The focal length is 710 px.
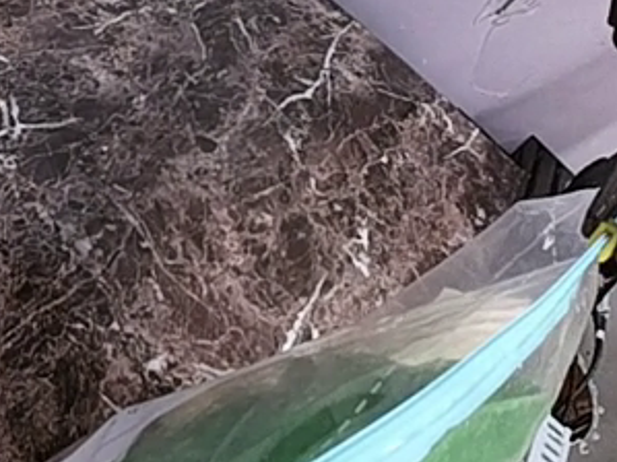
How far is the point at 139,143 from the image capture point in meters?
0.458

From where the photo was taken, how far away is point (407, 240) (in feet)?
1.823

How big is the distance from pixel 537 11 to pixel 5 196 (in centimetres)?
56.0

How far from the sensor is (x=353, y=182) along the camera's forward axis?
557mm

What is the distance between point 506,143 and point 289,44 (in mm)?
305

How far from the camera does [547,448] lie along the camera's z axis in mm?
510

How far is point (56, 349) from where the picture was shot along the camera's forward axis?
1.152 ft

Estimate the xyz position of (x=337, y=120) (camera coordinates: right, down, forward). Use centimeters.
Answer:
(2.5, -9.2, 59.0)

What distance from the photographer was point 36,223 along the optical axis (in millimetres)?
383

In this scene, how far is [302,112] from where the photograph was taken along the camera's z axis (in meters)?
0.571

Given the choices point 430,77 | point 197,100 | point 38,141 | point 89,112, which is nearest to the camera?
point 38,141

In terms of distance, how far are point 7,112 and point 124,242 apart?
4.46 inches

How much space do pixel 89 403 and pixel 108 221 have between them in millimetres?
116

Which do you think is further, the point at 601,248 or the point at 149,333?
the point at 149,333

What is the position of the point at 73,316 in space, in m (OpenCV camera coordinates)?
(-0.126, 0.047, 0.367)

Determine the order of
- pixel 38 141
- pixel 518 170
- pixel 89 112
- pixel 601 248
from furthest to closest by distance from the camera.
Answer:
1. pixel 518 170
2. pixel 89 112
3. pixel 38 141
4. pixel 601 248

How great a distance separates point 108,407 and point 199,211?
152mm

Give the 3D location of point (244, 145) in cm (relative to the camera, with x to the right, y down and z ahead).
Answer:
(-4.7, -6.2, 51.3)

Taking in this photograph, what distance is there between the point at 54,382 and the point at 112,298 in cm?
6.4

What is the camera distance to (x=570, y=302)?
0.540ft

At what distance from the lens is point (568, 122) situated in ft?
2.446

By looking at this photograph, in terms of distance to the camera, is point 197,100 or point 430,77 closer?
point 197,100

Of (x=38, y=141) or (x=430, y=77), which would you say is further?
(x=430, y=77)
